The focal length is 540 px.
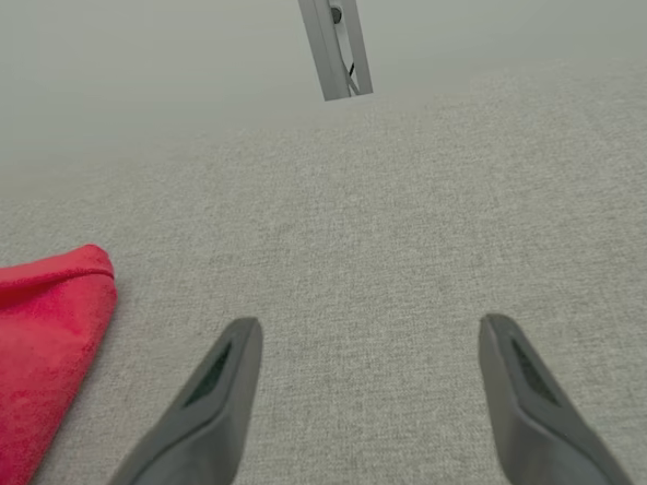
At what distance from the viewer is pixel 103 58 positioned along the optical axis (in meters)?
0.677

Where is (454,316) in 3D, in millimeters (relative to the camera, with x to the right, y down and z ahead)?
(49, 28, 198)

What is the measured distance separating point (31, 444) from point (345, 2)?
57.1 centimetres

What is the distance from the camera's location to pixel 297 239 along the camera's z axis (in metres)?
0.259

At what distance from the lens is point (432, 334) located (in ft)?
0.638

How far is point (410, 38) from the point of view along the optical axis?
63.9 cm

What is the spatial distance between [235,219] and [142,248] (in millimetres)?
50

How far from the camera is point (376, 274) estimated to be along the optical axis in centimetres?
22.6

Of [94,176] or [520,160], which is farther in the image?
[94,176]

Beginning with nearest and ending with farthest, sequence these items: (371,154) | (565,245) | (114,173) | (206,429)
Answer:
(206,429) < (565,245) < (371,154) < (114,173)

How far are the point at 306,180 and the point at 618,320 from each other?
0.177m

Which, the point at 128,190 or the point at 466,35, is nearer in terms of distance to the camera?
the point at 128,190

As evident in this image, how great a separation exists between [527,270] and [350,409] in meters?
0.089

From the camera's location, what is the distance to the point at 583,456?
70mm

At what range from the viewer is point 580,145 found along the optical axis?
10.67 inches

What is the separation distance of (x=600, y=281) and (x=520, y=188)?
0.230 feet

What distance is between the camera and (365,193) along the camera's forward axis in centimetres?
27.8

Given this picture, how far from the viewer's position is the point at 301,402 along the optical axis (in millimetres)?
186

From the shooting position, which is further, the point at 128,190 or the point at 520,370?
the point at 128,190

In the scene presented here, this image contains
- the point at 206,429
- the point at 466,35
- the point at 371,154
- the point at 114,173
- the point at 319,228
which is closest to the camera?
the point at 206,429

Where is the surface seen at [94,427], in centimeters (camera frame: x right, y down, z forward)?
(-8.3, 6.7, 20.0)

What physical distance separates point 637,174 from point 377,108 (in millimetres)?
187

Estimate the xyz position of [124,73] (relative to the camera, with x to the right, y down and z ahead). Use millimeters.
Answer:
(-249, -212, 685)
